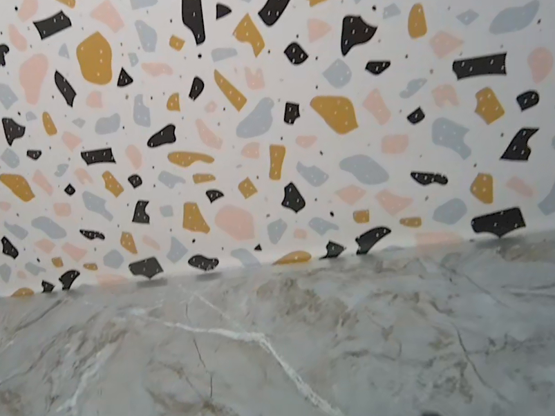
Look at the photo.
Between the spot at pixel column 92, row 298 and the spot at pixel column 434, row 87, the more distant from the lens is the spot at pixel column 92, row 298.
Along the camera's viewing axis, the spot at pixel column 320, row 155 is 626 mm out.
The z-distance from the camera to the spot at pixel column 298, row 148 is 624 mm.
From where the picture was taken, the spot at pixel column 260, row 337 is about 571 mm away.
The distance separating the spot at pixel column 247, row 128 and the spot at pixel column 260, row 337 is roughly 246 mm.
